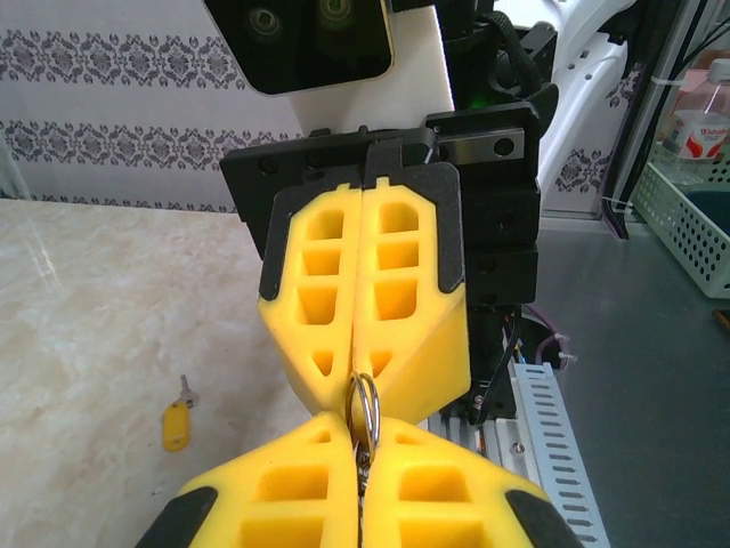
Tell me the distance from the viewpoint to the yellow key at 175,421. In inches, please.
~15.7 in.
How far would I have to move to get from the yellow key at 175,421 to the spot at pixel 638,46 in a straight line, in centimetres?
~69.7 cm.
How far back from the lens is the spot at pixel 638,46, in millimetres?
~570 mm.
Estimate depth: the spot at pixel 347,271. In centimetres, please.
~10.9 cm.
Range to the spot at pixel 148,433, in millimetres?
~394 mm.
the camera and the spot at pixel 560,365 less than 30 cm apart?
No.
